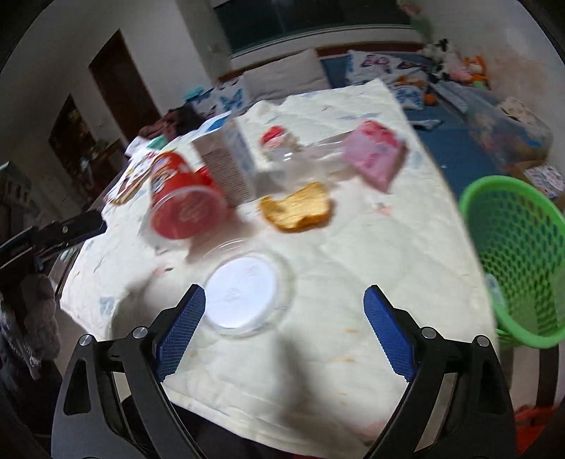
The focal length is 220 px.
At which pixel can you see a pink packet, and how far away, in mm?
[376, 154], 222 mm

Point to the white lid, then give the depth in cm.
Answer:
[244,293], 18.9 cm

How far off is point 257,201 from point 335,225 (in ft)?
0.368

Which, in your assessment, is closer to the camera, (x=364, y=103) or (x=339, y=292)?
(x=339, y=292)

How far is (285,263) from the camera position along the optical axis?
0.658 ft

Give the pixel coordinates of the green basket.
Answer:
(519, 254)

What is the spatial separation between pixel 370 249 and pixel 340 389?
11.9 centimetres

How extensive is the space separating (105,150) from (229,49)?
2.146 metres

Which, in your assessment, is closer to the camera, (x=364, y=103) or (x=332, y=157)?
(x=332, y=157)

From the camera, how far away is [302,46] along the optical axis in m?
1.663

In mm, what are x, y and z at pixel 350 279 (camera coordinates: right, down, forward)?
(54, 43, 170)

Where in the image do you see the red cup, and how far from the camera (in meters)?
(184, 201), 0.201 meters

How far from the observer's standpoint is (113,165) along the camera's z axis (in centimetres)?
259.1

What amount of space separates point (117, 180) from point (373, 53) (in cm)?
171.9

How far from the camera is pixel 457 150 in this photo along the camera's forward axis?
0.667 m

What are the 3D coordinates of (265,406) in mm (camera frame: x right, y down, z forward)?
(-14, 127, 115)

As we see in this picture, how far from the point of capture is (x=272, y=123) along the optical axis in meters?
0.473

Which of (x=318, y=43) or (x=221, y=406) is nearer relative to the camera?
(x=221, y=406)

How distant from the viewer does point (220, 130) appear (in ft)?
0.677

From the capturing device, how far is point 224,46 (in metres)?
1.749

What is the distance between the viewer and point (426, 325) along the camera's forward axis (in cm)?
12.3
